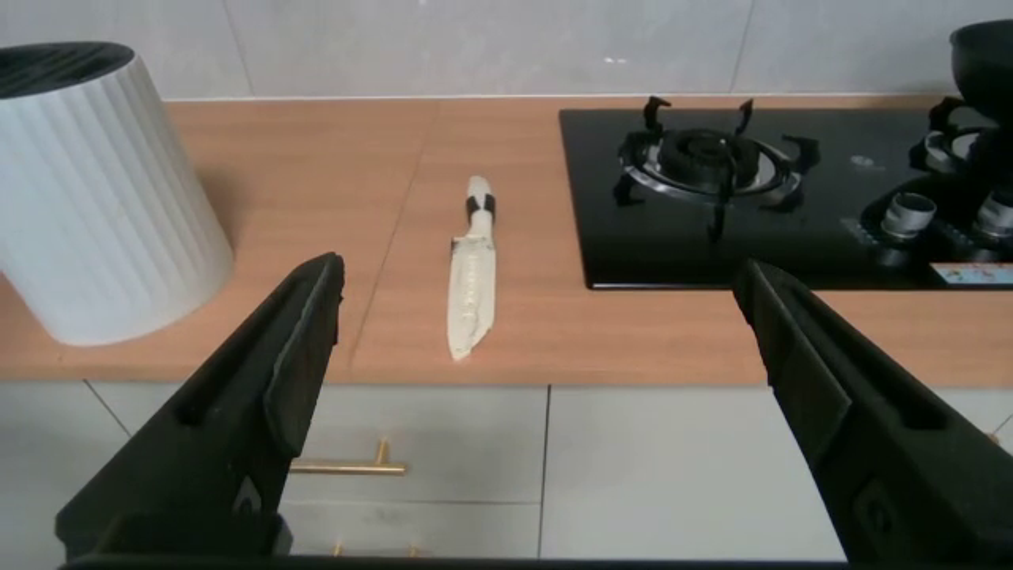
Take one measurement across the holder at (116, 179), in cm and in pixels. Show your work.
Real size: about 23.4 cm
Edges: (116, 43), (116, 342)
Apparent size = 342 - 43 = 299 px
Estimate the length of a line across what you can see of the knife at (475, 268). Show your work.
Real size: about 4.3 cm
Edges: (449, 267), (496, 270)
Apparent size = sqrt((496 - 449)^2 + (270 - 267)^2) = 47 px
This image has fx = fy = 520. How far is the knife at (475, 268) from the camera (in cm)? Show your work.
Distance = focal length * real size / apparent size = 520 * 4.3 / 47 = 47.6 cm
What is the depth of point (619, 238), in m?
0.51
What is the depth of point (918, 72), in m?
0.82
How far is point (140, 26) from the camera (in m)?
0.81
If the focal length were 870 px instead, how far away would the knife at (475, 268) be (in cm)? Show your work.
Distance = focal length * real size / apparent size = 870 * 4.3 / 47 = 79.6 cm
